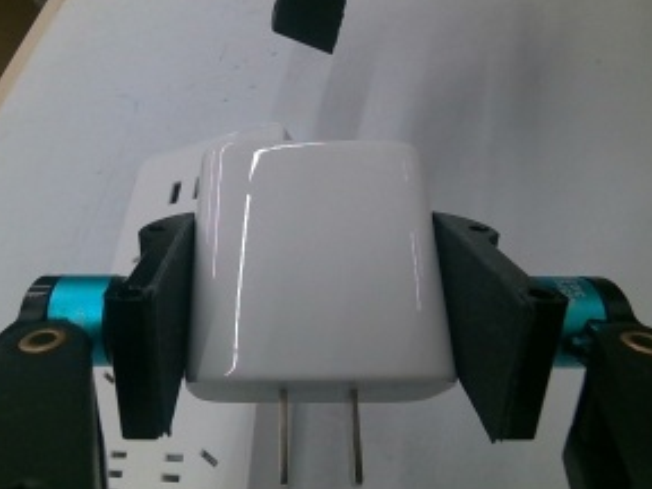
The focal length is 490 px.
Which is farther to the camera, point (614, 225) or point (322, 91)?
point (322, 91)

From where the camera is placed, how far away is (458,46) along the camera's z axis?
253 millimetres

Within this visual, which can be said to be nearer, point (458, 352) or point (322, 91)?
point (458, 352)

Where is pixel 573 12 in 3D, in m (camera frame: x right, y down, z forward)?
(0.112, -0.106, 0.237)

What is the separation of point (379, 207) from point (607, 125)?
157mm

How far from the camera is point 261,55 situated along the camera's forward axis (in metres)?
0.313

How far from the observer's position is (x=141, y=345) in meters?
0.062

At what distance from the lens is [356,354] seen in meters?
0.075

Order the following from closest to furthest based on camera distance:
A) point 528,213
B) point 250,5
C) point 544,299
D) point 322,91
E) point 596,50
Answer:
point 544,299
point 528,213
point 596,50
point 322,91
point 250,5

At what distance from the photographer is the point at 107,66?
0.390 meters

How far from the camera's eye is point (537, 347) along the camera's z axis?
0.212 feet

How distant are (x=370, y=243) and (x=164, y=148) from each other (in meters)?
0.255

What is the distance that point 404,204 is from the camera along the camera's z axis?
0.289 feet

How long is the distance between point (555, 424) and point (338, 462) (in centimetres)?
7.1

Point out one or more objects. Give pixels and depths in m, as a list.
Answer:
- white wall charger (315, 275): 0.080 m
- strip (164, 474): 0.162 m

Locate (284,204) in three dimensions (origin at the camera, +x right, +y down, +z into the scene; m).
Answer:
(-0.008, -0.007, 0.086)

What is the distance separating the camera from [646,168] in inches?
7.44

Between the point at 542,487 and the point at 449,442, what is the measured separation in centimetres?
2.8
